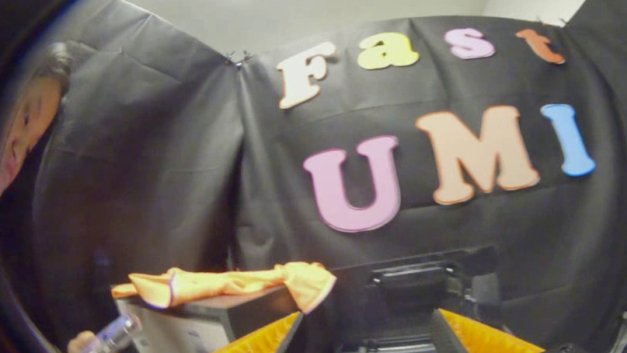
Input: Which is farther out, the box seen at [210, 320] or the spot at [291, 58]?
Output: the spot at [291, 58]
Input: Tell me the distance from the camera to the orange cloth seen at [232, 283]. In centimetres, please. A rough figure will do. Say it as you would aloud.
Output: thirty centimetres
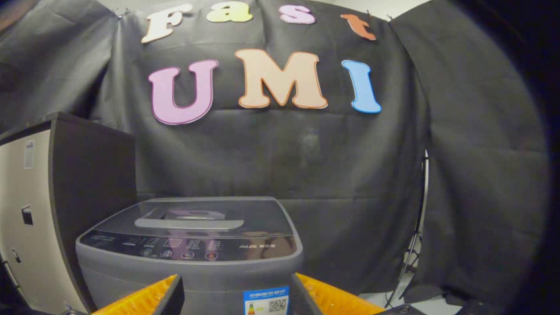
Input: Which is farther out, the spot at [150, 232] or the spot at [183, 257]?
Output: the spot at [150, 232]
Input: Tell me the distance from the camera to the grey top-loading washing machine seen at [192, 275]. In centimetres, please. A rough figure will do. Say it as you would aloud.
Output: nineteen centimetres
